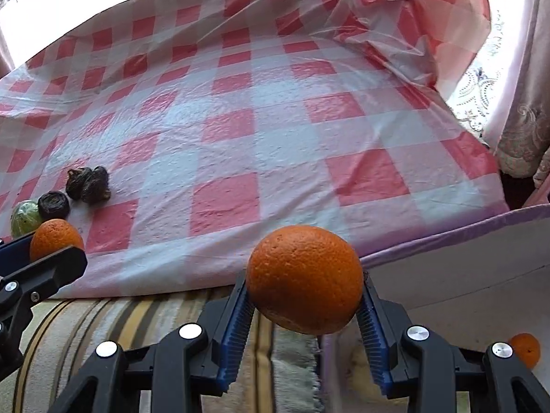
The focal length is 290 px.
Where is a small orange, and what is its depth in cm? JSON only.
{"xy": [303, 277], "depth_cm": 9.0}
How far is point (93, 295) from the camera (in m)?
0.175
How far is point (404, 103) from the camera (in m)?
0.292
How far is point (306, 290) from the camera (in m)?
0.089
